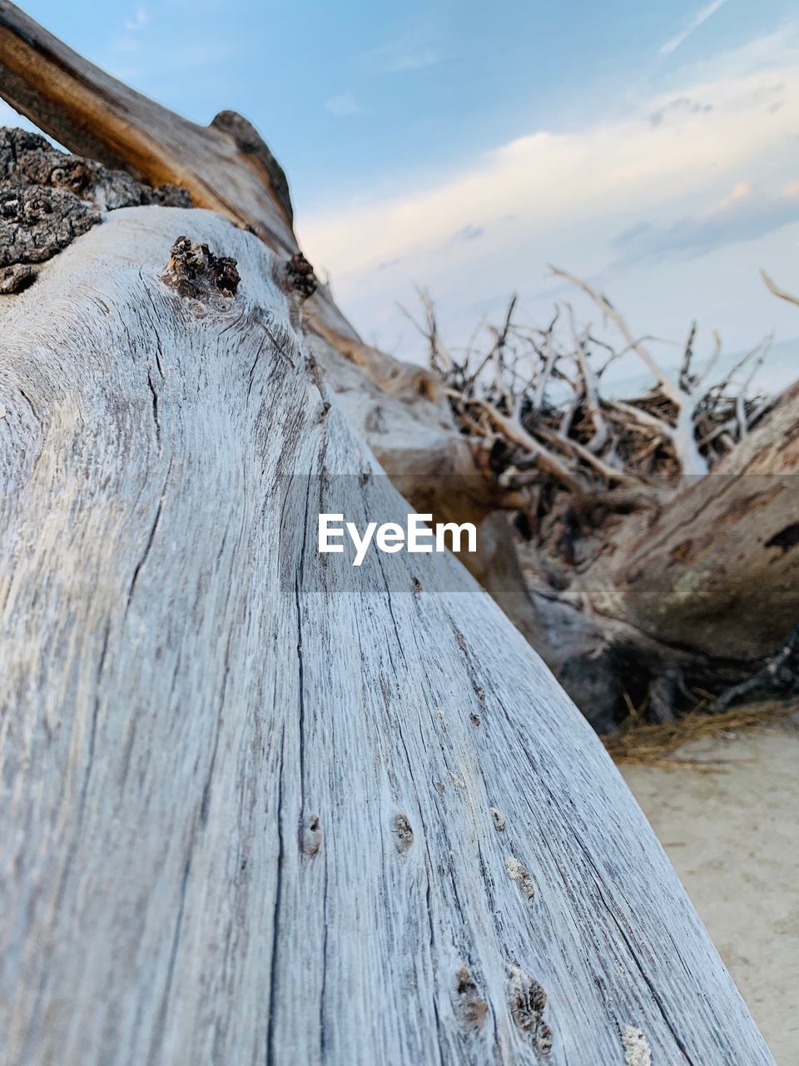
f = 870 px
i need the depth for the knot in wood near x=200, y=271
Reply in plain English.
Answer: The camera is 59.9 cm from the knot in wood near x=200, y=271.
